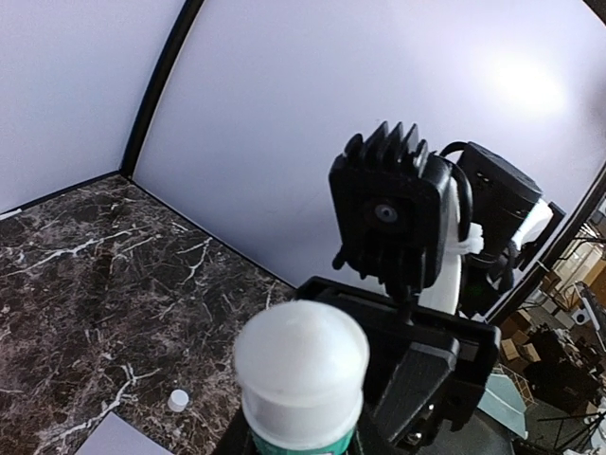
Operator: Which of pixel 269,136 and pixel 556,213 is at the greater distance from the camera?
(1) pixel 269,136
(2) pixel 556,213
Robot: 1
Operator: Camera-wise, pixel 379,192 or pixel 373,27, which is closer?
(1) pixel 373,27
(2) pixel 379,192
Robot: 2
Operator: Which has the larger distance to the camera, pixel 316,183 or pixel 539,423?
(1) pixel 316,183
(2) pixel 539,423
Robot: 2
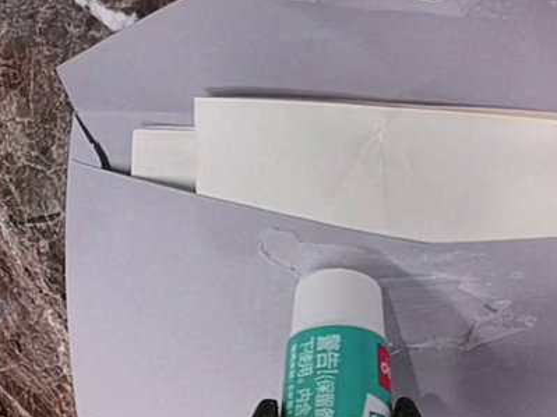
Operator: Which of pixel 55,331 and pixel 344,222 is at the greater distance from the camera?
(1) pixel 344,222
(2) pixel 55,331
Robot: 2
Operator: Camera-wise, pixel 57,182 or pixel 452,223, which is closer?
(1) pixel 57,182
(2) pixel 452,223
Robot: 2
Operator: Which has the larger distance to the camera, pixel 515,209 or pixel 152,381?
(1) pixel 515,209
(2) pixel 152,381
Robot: 2
